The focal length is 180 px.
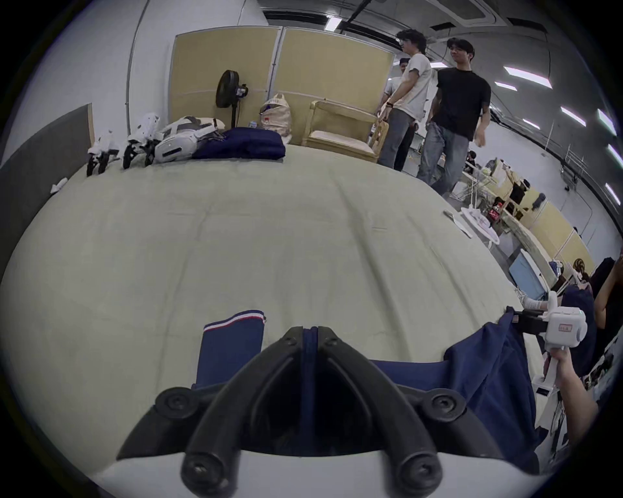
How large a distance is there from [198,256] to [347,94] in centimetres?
176.9

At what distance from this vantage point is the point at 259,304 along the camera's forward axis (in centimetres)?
19.8

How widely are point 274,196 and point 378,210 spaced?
24.7 cm

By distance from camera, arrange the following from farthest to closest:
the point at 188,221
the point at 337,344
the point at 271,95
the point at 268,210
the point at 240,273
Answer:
the point at 271,95 → the point at 268,210 → the point at 188,221 → the point at 240,273 → the point at 337,344

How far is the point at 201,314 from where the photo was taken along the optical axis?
6.77 inches

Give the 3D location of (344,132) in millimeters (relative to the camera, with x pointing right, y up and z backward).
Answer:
(301, 1072, -1447)

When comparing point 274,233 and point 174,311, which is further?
point 274,233

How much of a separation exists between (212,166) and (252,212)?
271mm

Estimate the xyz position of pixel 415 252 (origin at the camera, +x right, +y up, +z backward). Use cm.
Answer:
(21.0, -0.4, -33.5)

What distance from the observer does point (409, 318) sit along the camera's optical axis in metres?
0.222

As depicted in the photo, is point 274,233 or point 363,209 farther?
point 363,209

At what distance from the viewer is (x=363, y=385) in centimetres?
5.7

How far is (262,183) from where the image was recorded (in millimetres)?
400

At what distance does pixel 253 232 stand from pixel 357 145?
49.03 inches

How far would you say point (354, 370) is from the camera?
6.6 centimetres

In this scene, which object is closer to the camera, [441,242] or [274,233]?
[274,233]

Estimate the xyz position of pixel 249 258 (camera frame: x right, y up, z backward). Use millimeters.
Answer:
(-84, -12, -241)

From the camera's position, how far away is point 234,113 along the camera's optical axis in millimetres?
1216

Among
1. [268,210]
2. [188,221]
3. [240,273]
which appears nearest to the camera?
[240,273]

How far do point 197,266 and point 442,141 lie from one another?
66.23 inches

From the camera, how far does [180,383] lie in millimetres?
115

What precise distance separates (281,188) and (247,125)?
57.22 inches

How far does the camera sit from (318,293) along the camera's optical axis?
0.736 feet
